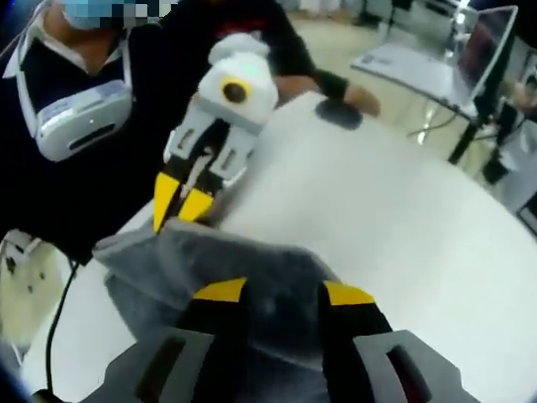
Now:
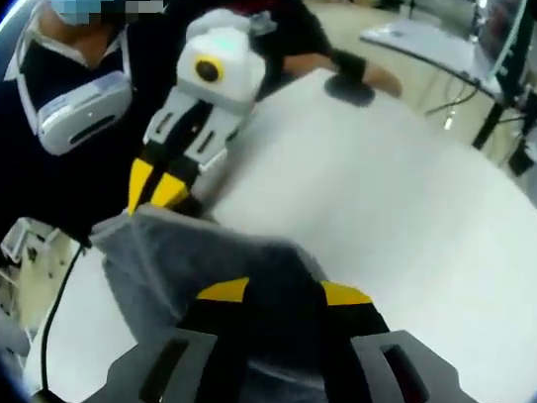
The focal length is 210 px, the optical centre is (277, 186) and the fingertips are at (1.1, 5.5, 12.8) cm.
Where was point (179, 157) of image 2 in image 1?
[204, 173]
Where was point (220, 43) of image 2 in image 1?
[244, 67]
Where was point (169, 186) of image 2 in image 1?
[198, 201]
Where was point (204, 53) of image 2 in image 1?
[231, 76]
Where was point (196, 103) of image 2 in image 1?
[214, 121]
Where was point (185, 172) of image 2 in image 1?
[210, 188]
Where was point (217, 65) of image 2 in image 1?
[244, 88]
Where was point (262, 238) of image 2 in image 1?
[279, 246]
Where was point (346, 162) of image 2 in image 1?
[341, 180]
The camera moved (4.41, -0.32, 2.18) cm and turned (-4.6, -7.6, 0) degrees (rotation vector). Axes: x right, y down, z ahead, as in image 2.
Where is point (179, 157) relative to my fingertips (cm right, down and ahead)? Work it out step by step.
In image 1: (204, 173)
Lens distortion: too large to triangulate
Estimated depth ≈ 16.8 cm
Right of the camera ≈ -8.6 cm
Down from the camera ≈ -2.5 cm
From the fingertips = (right, down, depth) - fingertips = (-8.6, -2.5, 16.8) - (1.1, 5.5, 12.8) = (-9.7, -8.0, 4.0) cm
If I closed now, would that point be between the fingertips? no
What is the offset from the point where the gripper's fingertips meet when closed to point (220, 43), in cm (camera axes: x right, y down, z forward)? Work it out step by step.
In image 1: (244, 67)
Lens distortion: too large to triangulate
Estimated depth ≈ 13.5 cm
Right of the camera ≈ -4.6 cm
Down from the camera ≈ -11.5 cm
From the fingertips = (right, down, depth) - fingertips = (-4.6, -11.5, 13.5) - (1.1, 5.5, 12.8) = (-5.7, -17.0, 0.7) cm
If I closed now, would that point be between the fingertips? no
